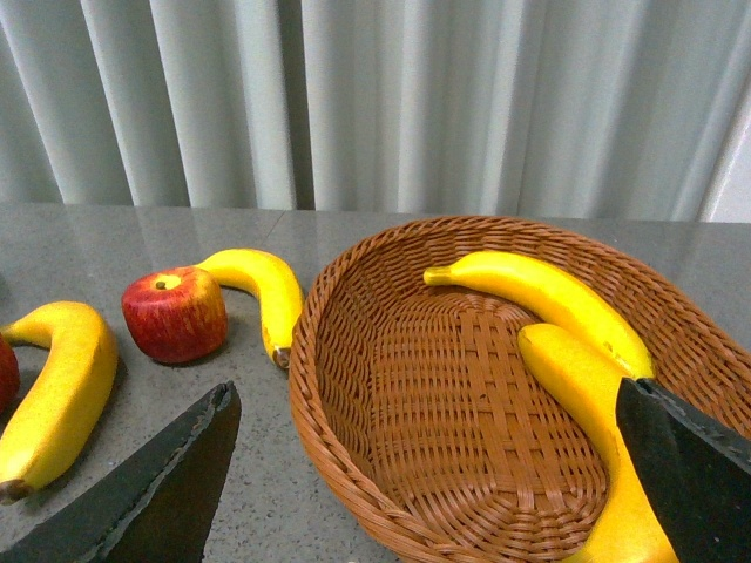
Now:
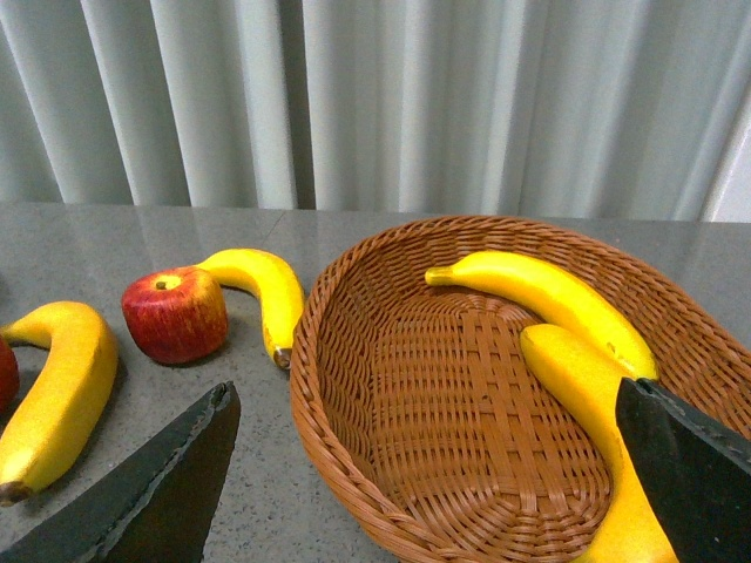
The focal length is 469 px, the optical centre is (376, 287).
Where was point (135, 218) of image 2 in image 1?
[134, 219]
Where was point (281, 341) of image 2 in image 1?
[280, 341]
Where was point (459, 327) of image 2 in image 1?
[457, 327]
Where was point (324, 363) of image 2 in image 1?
[323, 362]
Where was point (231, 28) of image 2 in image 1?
[231, 30]
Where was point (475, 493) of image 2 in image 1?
[473, 491]
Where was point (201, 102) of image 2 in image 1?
[200, 103]
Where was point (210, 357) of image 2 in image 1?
[210, 356]
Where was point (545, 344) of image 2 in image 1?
[542, 343]
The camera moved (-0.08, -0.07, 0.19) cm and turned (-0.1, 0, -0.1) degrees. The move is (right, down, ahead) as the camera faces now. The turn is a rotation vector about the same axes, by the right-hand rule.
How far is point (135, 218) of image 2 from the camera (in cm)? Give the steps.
In image 1: (134, 219)
Lens distortion: small
With the camera's turn undone = (134, 219) rotated by (0.1, 0, 0.1) degrees = (134, 218)
Shift in x = 134 − 135 = -1 px, too small to triangulate
Depth by eye ≈ 60.2 cm
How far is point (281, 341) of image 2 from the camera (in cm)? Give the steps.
In image 1: (280, 341)
Lens distortion: small
With the camera's turn undone = (280, 341) rotated by (0.1, 0, 0.1) degrees = (280, 340)
Shift in x = 280 − 281 = -1 px, too small to triangulate
Depth by eye ≈ 33.2 cm
